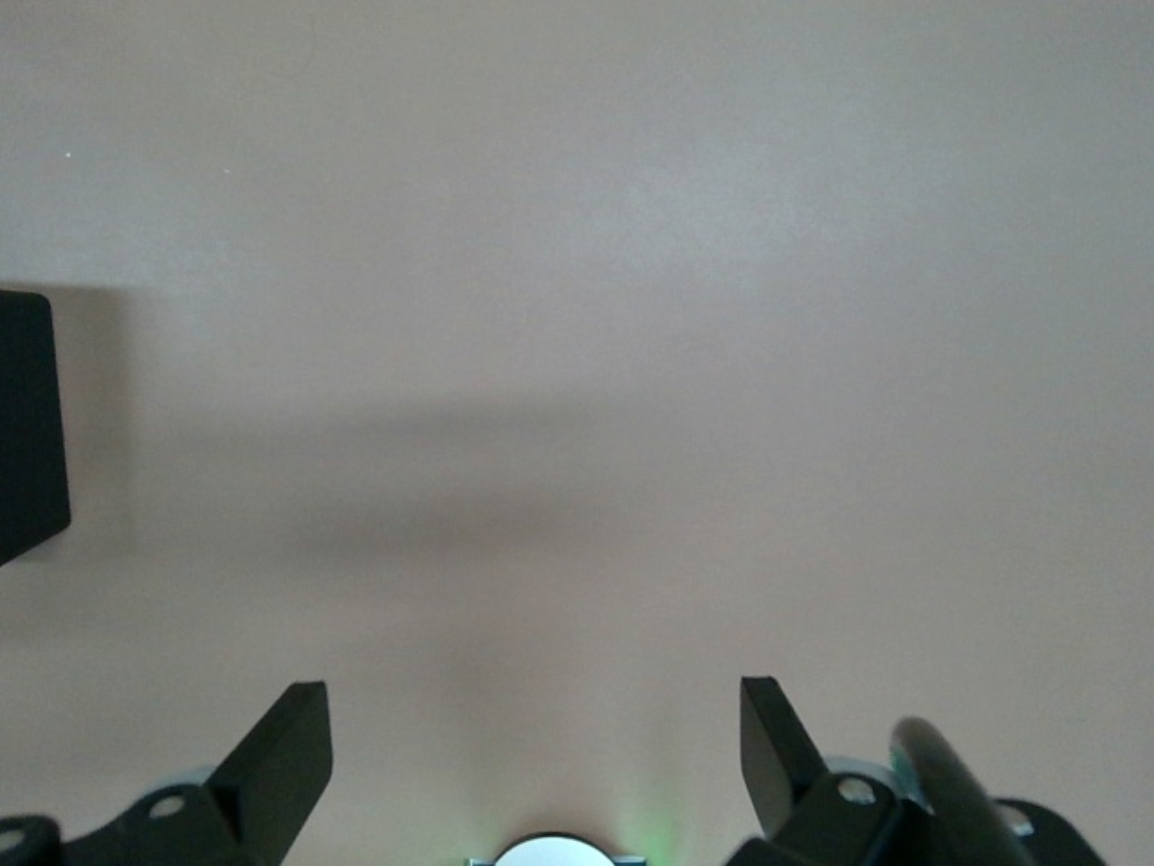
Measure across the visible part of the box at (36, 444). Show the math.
Actual size ≈ 22.9 cm
Edge pixels: (36, 293), (36, 547)
Size in the image = 547 − 293 = 254 px
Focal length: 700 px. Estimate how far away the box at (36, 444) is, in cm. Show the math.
Distance from the camera = focal length × actual size ÷ size in the image = 700 × 22.9 ÷ 254 = 63.1 cm
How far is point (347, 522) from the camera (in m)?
0.666
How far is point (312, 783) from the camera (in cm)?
14.1
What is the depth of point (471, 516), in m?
0.659
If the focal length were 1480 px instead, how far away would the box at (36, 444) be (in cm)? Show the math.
Distance from the camera = focal length × actual size ÷ size in the image = 1480 × 22.9 ÷ 254 = 133.4 cm
